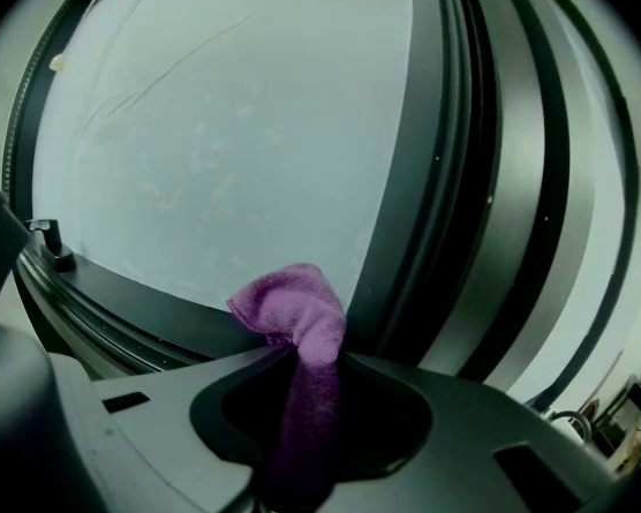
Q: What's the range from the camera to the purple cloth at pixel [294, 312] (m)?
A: 0.103 metres
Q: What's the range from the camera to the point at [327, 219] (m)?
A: 0.124 metres
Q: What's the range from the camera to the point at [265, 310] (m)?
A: 0.107 metres
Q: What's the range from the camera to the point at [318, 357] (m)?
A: 0.091 metres
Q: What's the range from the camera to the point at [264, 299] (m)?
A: 0.109 metres
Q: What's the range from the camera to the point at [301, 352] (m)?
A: 0.094 metres
